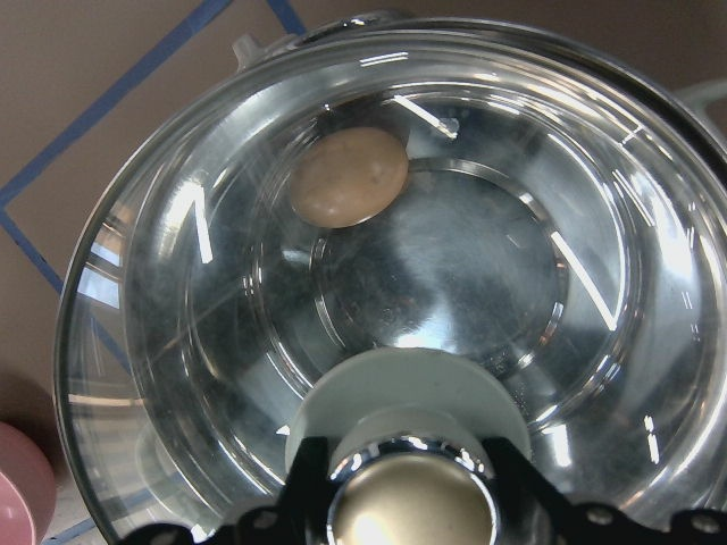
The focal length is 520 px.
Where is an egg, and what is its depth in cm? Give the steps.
Position in the image: (349, 176)
Edge pixels: (291, 205), (404, 149)
Size in pixels = √((404 - 291)² + (205 - 149)²) = 126 px
Physical size ≈ 5.8 cm
Depth = focal length · physical size / size in pixels = 520 · 5.8 / 126 = 23.9 cm
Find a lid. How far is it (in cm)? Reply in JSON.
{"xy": [546, 249], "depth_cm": 26.7}
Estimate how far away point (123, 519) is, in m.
0.201
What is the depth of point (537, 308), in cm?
27.6
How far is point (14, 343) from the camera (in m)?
0.393
